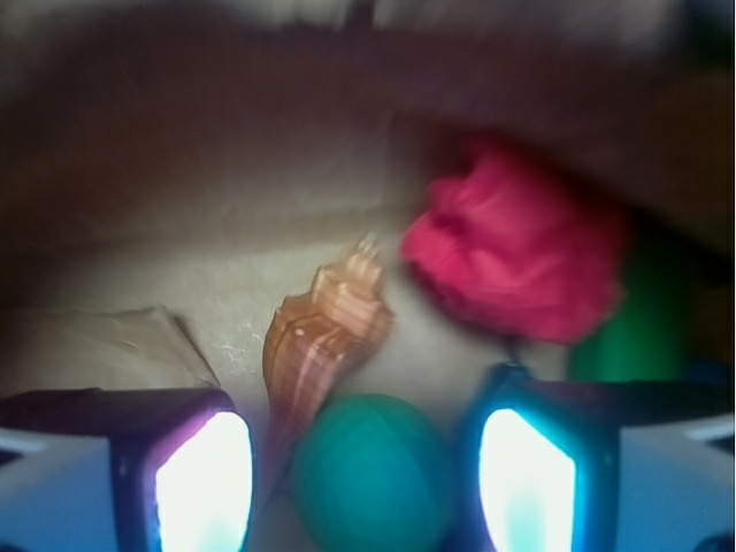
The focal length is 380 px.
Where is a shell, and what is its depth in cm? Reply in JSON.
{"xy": [326, 330], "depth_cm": 9.9}
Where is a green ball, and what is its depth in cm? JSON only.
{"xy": [374, 476], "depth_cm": 8.4}
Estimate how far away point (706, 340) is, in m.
0.106
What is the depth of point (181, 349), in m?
0.116
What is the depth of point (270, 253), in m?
0.121
